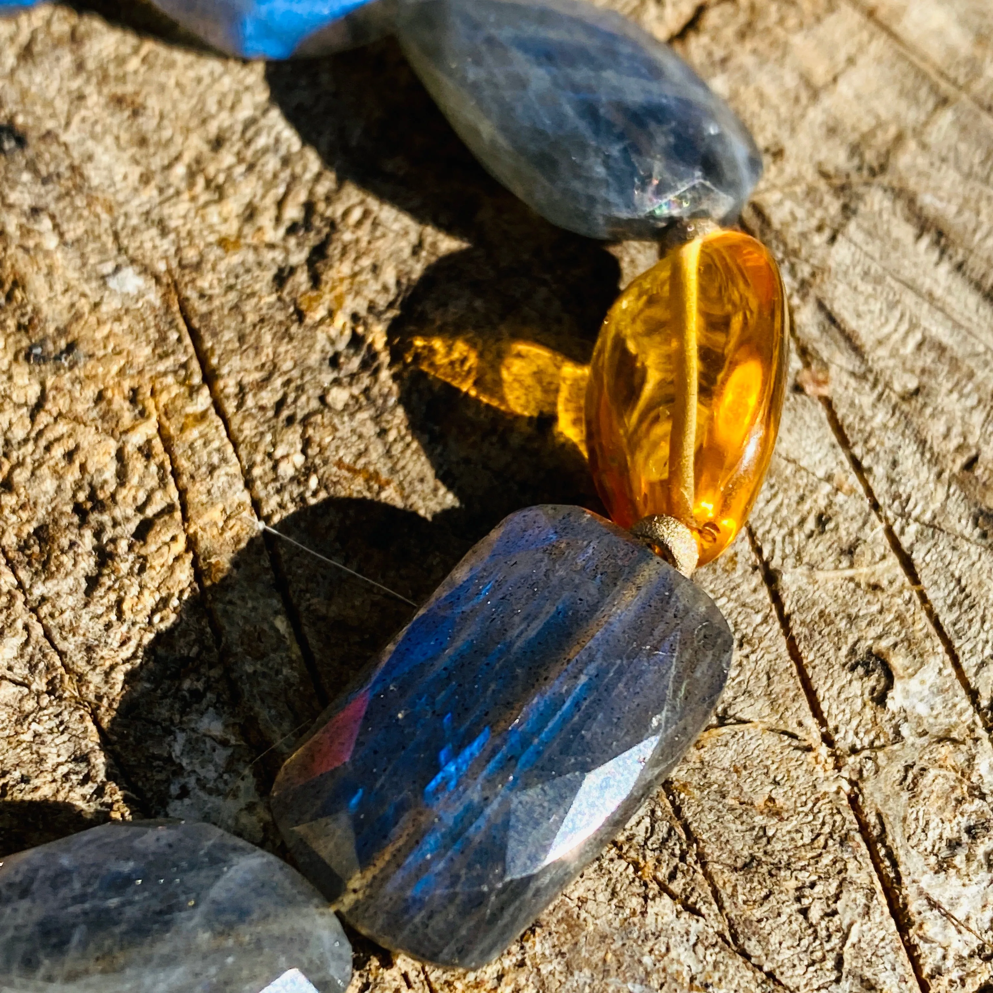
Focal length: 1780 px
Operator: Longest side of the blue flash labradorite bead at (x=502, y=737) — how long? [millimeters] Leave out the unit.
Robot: 23
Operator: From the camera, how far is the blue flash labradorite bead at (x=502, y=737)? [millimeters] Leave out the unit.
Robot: 85
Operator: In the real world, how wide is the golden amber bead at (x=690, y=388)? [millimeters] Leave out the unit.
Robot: 10
